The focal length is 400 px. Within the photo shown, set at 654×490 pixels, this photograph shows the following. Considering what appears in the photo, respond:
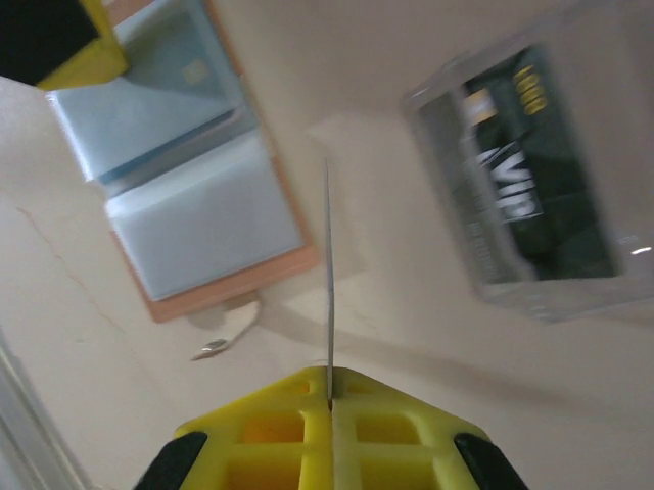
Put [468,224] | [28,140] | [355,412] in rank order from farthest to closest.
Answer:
[28,140], [468,224], [355,412]

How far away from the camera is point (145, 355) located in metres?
0.241

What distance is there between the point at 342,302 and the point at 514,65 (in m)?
0.130

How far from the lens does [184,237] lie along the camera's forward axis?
0.687ft

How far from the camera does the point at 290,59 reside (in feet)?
0.625

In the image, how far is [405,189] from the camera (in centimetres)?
19.2

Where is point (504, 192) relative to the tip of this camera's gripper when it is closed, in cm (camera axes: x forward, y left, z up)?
(6.6, -7.0, 5.5)

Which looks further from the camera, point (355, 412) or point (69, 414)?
point (69, 414)

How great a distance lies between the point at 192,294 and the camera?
0.217m

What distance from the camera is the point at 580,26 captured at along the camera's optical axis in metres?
0.165

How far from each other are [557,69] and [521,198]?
0.153 feet

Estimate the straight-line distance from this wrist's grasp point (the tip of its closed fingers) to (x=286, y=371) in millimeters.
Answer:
137

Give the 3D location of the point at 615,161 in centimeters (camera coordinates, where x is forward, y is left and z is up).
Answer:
(17.2, -12.6, 3.6)

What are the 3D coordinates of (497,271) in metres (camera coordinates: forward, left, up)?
(0.179, -0.077, -0.012)

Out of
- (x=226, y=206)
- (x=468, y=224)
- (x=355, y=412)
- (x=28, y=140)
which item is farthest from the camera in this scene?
(x=28, y=140)

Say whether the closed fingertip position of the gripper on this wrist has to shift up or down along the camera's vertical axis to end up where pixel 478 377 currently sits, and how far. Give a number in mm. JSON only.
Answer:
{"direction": "down", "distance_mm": 34}

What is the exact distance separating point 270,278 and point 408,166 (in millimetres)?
88

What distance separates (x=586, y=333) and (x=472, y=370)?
2.18 inches

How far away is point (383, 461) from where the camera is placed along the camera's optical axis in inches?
2.27

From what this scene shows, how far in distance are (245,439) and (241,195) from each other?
0.483 ft

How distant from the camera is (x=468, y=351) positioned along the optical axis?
0.202m

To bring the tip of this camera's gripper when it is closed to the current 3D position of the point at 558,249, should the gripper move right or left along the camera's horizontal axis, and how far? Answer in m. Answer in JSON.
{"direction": "right", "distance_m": 0.087}

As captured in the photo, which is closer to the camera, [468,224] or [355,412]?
[355,412]

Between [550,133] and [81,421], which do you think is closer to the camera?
[550,133]

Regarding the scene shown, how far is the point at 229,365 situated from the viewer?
23.0cm

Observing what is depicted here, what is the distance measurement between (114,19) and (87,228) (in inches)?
4.44

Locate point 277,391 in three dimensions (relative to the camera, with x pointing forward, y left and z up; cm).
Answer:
(7.8, 0.9, -2.9)
